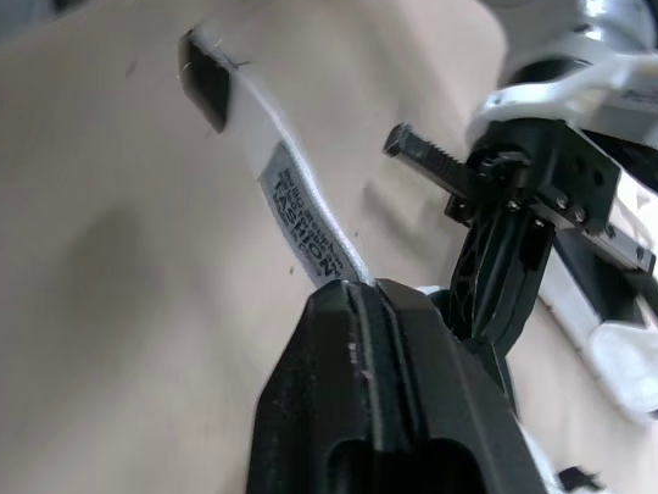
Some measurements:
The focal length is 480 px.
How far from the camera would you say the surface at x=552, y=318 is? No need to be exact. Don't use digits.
thirteen inches
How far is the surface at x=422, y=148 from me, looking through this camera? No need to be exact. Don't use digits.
seven inches
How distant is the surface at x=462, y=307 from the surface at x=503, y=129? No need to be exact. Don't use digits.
three inches
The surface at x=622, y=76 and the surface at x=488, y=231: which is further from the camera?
the surface at x=488, y=231
